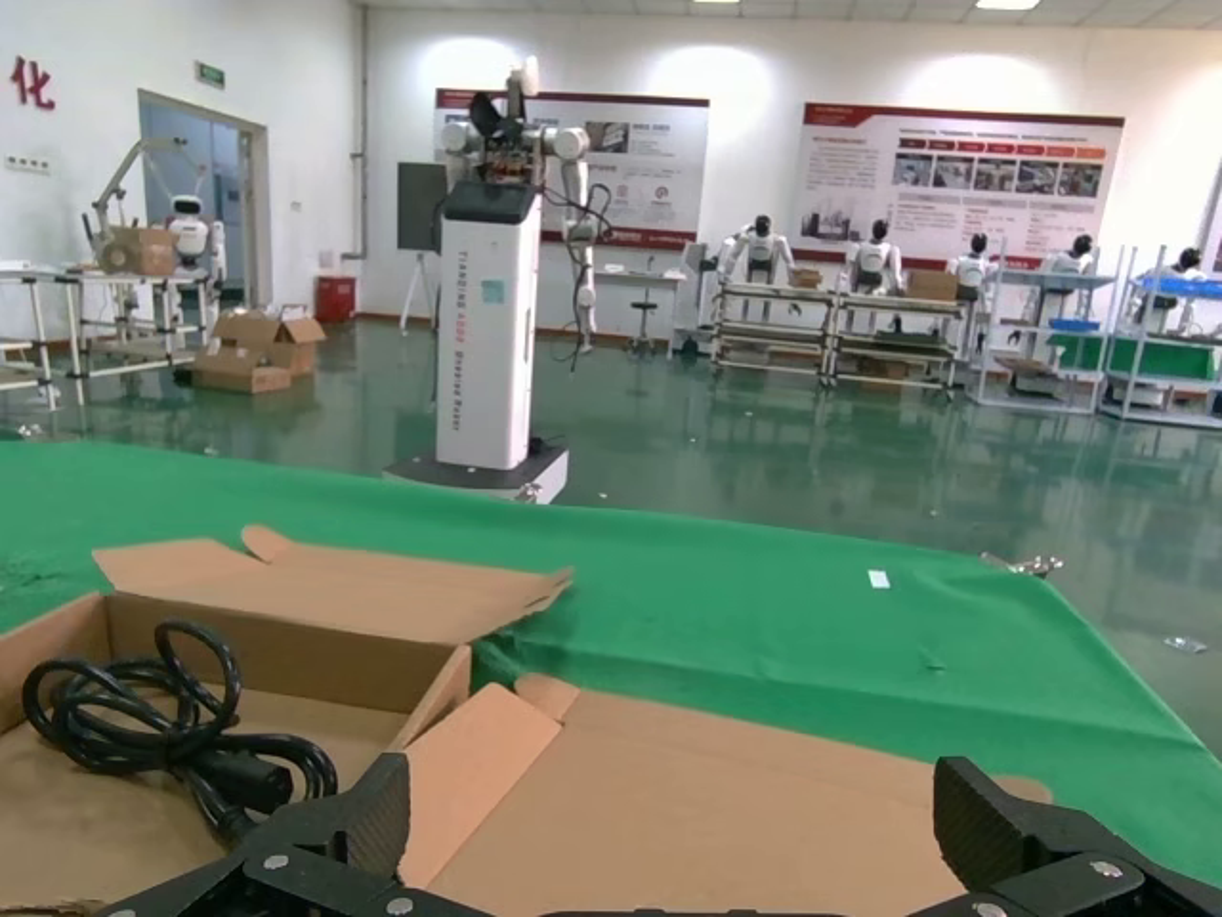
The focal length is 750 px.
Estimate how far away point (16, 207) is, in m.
4.468
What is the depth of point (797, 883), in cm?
33.6
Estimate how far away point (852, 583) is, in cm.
68.7
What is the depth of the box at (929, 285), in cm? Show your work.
Physical size: about 40.0 cm
Opposite edges: (907, 283), (957, 288)
Size in the image = sqrt((957 - 907)^2 + (288 - 283)^2) = 50 px
Depth = focal length * physical size / size in the image = 750 * 40.0 / 50 = 600.0 cm
